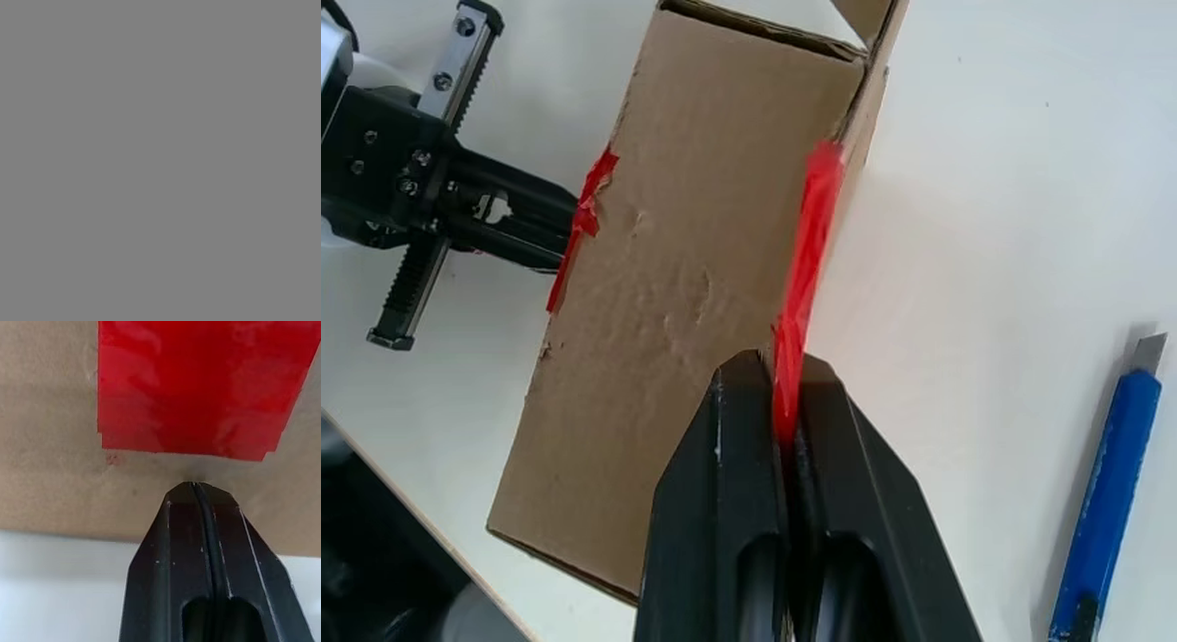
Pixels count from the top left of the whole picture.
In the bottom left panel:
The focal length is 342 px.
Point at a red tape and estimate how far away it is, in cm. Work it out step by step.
Position in the image: (211, 360)
Edge pixels: (98, 352), (308, 370)
Size in the image = sqrt((308 - 98)^2 + (370 - 352)^2) = 211 px
Actual size ≈ 4.3 cm
Depth = focal length * actual size / size in the image = 342 * 4.3 / 211 = 7.0 cm
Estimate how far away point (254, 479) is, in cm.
9.0
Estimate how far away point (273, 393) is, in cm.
7.3
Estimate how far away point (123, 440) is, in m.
0.08
